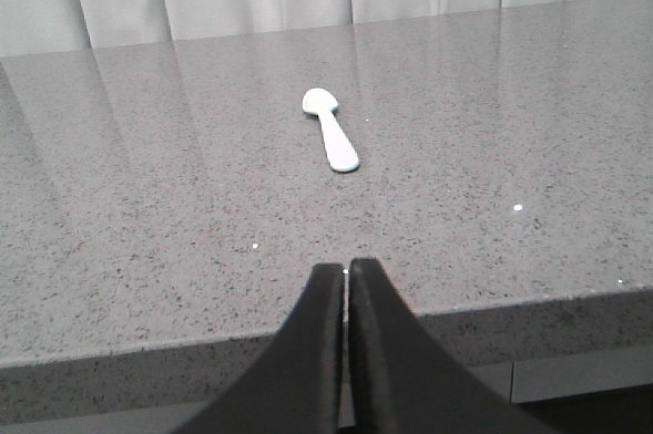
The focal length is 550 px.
1. Can you see if the spoon is left of the fingertips? Answer yes or no.
Yes.
2. Along the approach direction, how far is the spoon past the fingertips?
0.390 m.
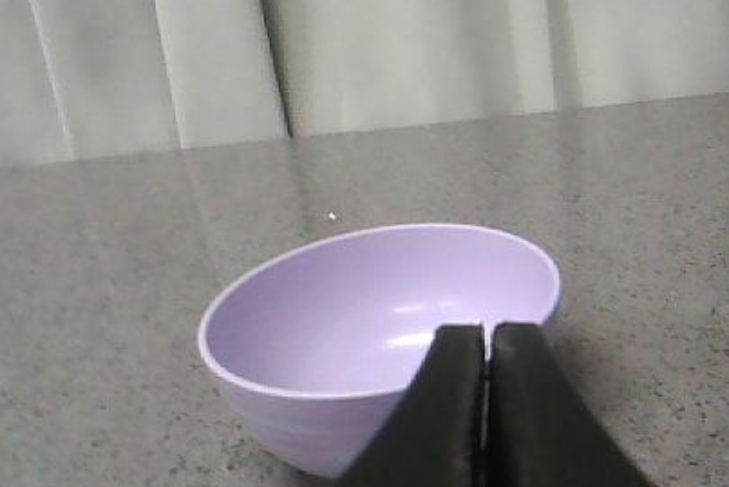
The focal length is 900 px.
3. Can you see if the bowl is left of the fingertips? Answer yes or no.
Yes.
4. Along the approach direction, how far is the bowl past the fingertips?
0.224 m.
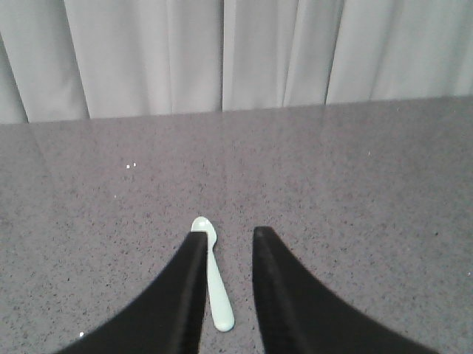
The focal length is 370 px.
5. Along the approach direction, how far is the spoon past the fingertips?
0.212 m.
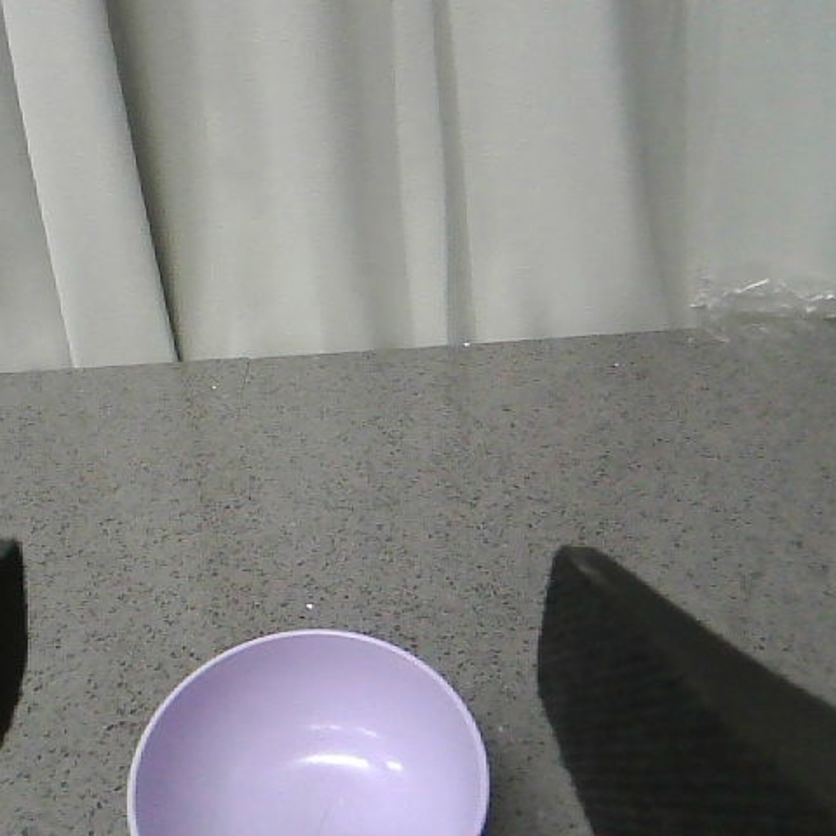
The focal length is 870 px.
6. Along the approach direction, how far is the bowl past the fingertips?
0.199 m.
